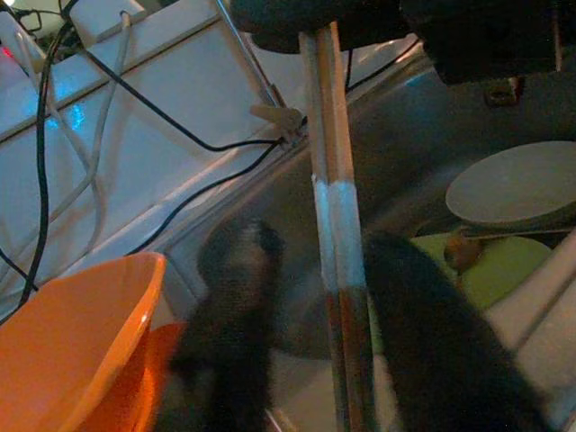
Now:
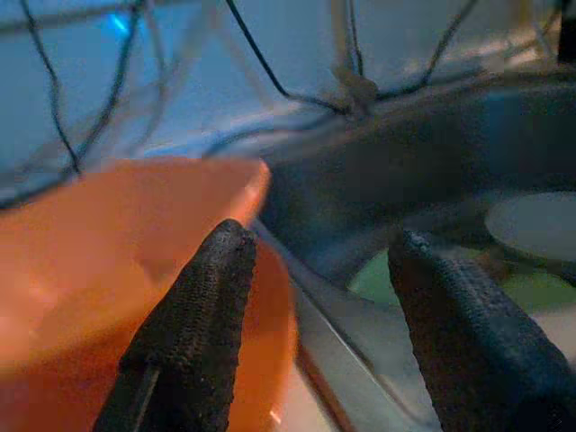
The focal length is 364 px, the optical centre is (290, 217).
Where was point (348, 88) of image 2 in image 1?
[274, 122]
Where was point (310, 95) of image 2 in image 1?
[242, 140]
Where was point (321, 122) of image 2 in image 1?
[262, 159]
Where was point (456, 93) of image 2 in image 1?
[378, 89]
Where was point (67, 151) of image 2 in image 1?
[20, 276]
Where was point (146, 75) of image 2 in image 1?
[76, 176]
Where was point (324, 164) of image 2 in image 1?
[274, 199]
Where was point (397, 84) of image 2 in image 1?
hidden
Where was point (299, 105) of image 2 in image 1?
[236, 151]
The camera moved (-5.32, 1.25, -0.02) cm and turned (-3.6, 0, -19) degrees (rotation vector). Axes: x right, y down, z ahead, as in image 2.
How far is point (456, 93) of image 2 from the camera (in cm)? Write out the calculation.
Match in image 1: (378, 89)
Lens distortion: small
With the camera's turn undone = (378, 89) rotated by (3.6, 0, 19) degrees = (421, 100)
Parallax in x = 421 - 456 = -35 px
Pixels from centre = 421 - 290 = 131 px
Depth = (focal length × move right - pixels from centre × move ahead) / parallax = (364 × (-5.32) - 131 × (-0.02)) / (-35) = (-1936.48 - (-2.62)) / (-35) = -1933.86 / (-35) = 55.3 cm
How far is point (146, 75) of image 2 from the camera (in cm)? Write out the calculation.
Match in image 1: (76, 176)
Lens distortion: small
With the camera's turn undone = (76, 176) rotated by (3.6, 0, 19) degrees = (102, 84)
Parallax in x = 102 - 146 = -44 px
Pixels from centre = 102 - 290 = -188 px
Depth = (focal length × move right - pixels from centre × move ahead) / parallax = (364 × (-5.32) - (-188) × (-0.02)) / (-44) = (-1936.48 - 3.76) / (-44) = -1940.24 / (-44) = 44.1 cm
